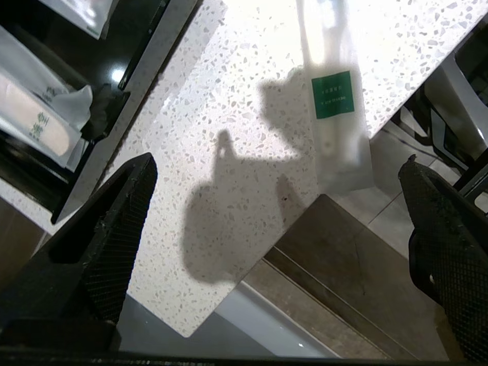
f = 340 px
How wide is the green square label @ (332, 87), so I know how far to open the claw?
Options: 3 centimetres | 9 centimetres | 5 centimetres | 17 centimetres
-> 3 centimetres
